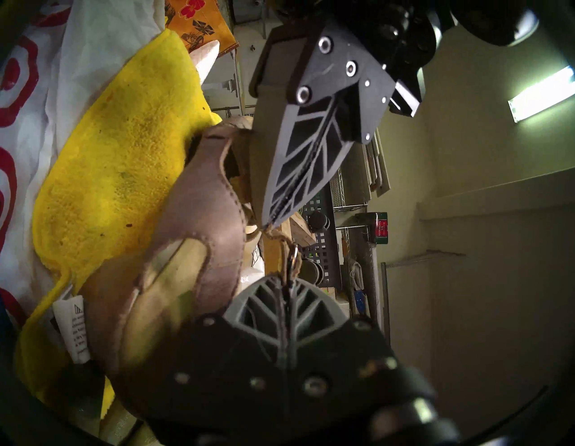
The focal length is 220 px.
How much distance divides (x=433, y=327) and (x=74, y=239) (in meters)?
3.449

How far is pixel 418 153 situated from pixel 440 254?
1262 mm

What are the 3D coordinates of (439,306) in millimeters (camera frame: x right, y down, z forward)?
(1900, 1103, 2425)

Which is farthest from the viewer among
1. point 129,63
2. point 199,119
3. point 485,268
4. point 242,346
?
point 485,268

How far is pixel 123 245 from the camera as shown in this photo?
117 mm

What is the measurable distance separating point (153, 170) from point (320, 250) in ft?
2.278

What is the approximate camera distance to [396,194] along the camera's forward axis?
2.564 m

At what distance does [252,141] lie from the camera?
0.325ft

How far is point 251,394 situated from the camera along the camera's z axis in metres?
0.046

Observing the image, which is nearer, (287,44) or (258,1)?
(287,44)

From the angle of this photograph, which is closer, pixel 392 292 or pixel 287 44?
pixel 287 44

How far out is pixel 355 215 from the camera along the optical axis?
2.546 metres

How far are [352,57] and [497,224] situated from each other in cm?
249.2

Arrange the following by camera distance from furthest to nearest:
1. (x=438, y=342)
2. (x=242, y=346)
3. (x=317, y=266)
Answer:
1. (x=438, y=342)
2. (x=317, y=266)
3. (x=242, y=346)

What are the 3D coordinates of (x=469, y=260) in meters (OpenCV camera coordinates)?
(1.928, 0.449, 2.015)

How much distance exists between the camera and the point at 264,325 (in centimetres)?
7.9

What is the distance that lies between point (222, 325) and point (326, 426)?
4.5 cm

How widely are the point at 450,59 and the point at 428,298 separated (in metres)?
2.911

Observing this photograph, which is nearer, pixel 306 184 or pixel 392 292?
pixel 306 184

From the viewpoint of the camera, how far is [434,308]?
250.6cm

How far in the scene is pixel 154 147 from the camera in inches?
5.00

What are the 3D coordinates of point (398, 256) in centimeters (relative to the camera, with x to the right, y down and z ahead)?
(135.7, 47.4, 253.2)

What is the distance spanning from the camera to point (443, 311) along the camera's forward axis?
2.372 meters
